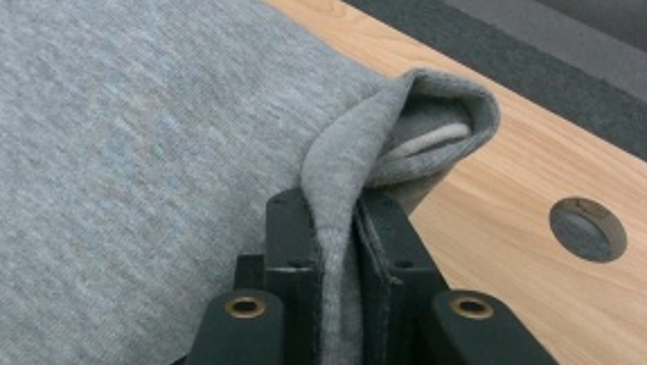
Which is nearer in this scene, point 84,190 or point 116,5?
point 84,190

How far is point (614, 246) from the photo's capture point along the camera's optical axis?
33.4cm

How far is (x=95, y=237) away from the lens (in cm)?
9.4

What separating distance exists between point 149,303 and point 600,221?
33.9 centimetres

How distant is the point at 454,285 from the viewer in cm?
30.0

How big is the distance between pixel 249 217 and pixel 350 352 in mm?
35

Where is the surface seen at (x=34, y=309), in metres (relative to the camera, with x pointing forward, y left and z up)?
(0.090, 0.056, -0.025)

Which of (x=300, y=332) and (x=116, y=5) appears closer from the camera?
(x=300, y=332)

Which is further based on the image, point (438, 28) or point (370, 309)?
point (438, 28)

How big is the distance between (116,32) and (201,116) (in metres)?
0.035

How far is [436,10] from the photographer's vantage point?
146.0 cm

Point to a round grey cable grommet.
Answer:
[589,228]

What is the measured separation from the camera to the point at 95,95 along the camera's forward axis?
0.113m

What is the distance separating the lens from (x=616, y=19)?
1.514 m

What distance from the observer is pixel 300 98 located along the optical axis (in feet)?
0.391

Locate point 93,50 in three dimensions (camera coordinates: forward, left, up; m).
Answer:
(0.119, 0.057, 0.033)

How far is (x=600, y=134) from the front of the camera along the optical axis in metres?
1.226

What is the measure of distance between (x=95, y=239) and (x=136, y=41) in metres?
0.053
